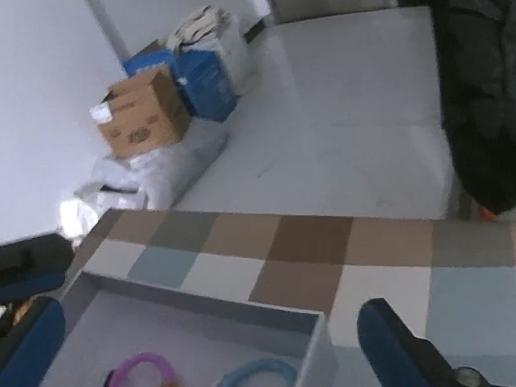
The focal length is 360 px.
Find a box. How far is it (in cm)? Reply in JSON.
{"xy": [143, 114], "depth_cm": 112.2}
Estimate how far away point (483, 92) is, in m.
0.277
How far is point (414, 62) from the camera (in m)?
1.254
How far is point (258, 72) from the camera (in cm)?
172.1
